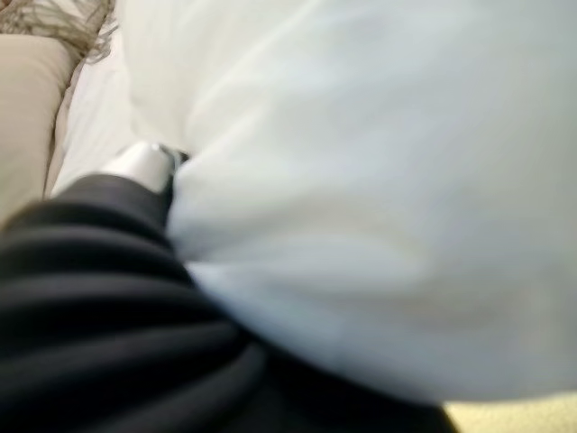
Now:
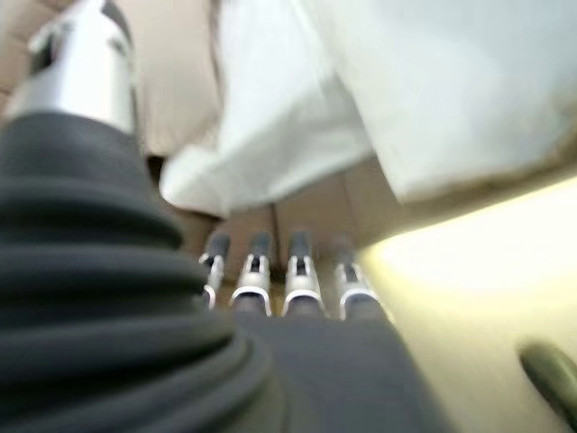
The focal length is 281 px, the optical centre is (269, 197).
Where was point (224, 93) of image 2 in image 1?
[53, 161]
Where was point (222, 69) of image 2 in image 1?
[59, 129]
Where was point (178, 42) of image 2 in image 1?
out of view
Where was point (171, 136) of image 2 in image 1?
out of view
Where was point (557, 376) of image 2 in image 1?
out of view
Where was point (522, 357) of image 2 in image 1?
out of view
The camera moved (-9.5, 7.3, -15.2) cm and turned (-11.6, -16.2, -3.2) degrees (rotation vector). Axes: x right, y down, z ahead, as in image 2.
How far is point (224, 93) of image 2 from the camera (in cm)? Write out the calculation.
Same point in image 1: (53, 161)
Lens distortion: too large to triangulate
Depth by eye ≈ 68.9 cm
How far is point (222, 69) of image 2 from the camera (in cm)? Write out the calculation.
Same point in image 1: (59, 129)
Lens distortion: too large to triangulate
Depth by eye ≈ 73.9 cm
